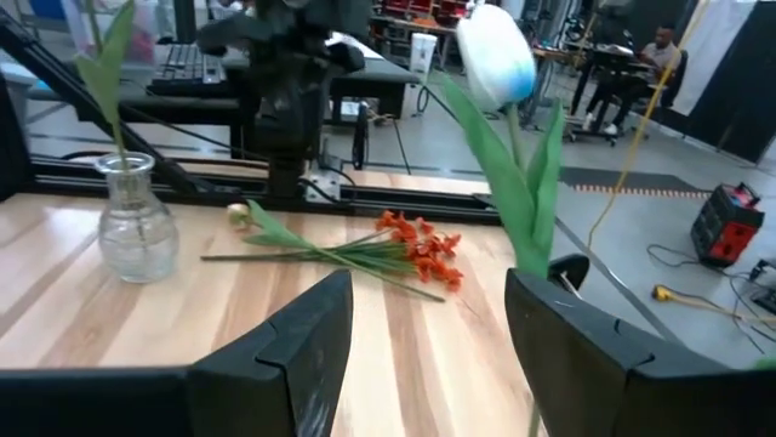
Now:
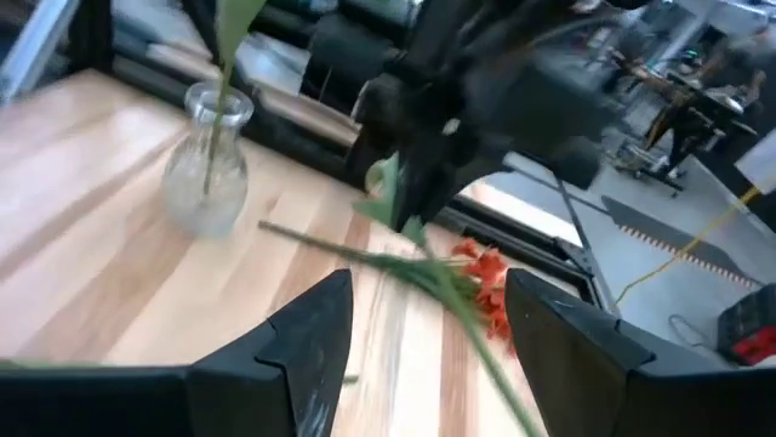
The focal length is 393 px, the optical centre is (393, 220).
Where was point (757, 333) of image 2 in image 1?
[723, 232]
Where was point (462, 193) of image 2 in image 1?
[382, 185]
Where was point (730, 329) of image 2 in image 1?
[702, 239]
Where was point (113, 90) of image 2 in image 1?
[42, 202]
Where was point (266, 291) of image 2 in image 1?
[217, 308]
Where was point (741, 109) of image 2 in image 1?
[631, 52]
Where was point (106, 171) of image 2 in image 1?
[51, 261]
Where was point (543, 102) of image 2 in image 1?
moved
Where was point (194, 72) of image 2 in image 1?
hidden
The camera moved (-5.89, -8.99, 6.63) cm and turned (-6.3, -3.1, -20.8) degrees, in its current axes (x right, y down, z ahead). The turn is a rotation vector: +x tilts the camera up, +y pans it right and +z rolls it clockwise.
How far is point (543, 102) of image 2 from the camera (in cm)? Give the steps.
Same point in image 1: it moved, so can't triangulate
Depth ~ 15.9 cm
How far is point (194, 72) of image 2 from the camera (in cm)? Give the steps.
Same point in image 1: hidden, so can't triangulate
Depth ~ 54.9 cm
